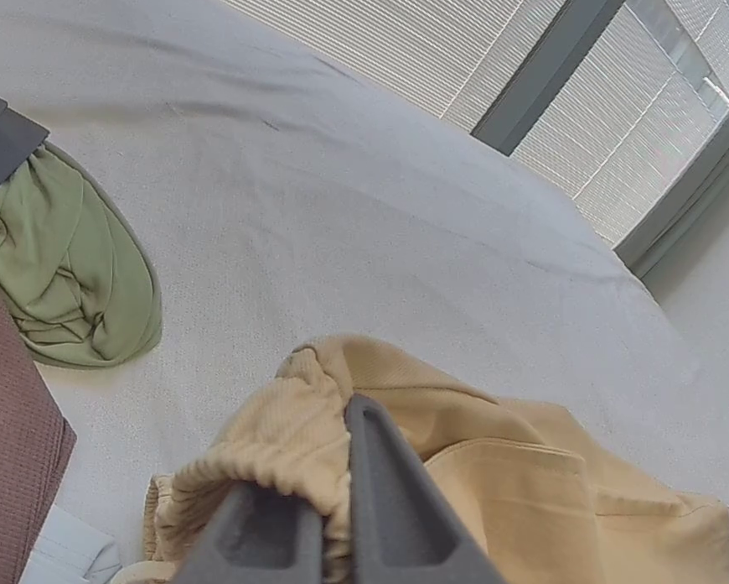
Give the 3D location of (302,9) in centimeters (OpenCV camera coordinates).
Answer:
(-16.4, -77.0, 102.4)

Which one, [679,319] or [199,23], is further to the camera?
[679,319]

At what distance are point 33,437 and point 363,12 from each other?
1264 mm

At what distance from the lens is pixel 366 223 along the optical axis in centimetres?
49.8

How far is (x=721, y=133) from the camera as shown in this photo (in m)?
1.506

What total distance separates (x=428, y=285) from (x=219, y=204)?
239 millimetres

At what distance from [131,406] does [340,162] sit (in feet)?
1.451

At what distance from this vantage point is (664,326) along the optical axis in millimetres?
1057

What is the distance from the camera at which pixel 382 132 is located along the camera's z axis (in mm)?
787

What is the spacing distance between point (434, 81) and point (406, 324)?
3.818 ft

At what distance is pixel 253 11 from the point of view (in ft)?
3.240

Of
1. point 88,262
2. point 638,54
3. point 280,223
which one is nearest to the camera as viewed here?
point 88,262

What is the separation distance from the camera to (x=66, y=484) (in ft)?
0.565

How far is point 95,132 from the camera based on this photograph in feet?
1.016

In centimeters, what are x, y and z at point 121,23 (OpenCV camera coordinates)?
(-33.3, -34.9, 45.8)

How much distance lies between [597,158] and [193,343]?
177.5cm

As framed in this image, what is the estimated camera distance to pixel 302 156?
1.699 ft

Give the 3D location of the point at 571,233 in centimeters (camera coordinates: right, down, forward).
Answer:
(56.2, -13.6, 112.4)

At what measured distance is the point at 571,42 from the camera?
1191mm

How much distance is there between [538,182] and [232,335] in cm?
139.5

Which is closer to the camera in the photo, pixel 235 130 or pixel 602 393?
pixel 235 130

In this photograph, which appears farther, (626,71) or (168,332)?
(626,71)

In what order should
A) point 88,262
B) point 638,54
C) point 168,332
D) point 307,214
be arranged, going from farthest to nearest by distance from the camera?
point 638,54 → point 307,214 → point 168,332 → point 88,262
